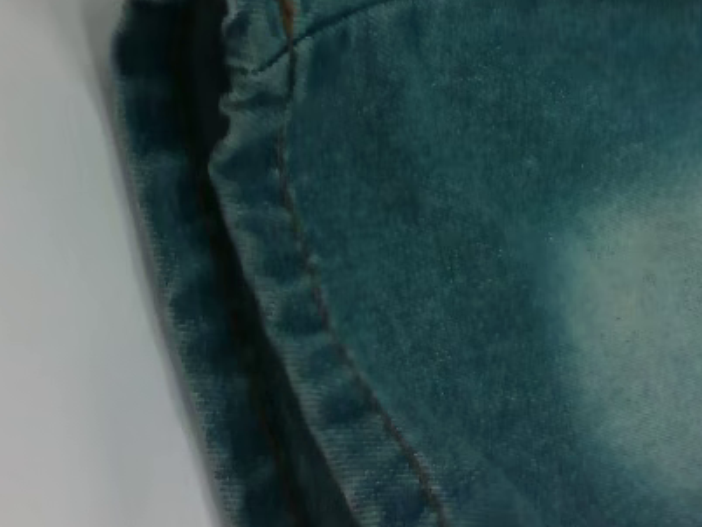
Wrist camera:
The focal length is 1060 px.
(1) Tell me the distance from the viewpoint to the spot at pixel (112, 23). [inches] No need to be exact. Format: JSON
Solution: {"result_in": 8}
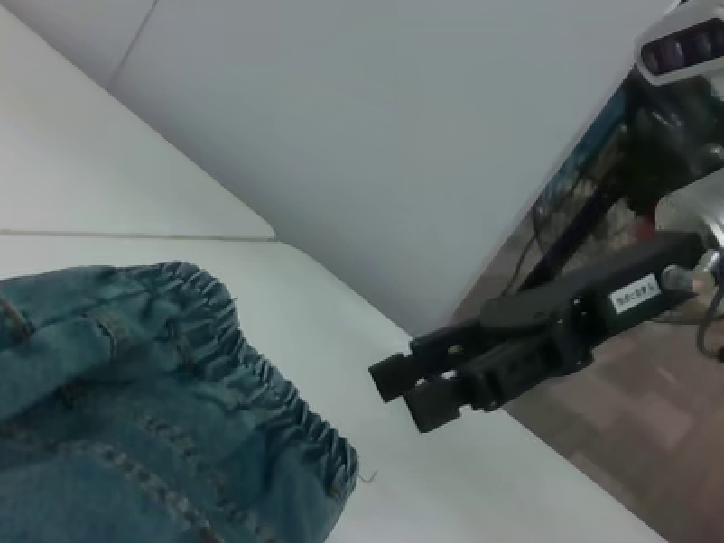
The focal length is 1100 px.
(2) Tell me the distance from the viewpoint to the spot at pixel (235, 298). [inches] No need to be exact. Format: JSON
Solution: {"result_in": 28}
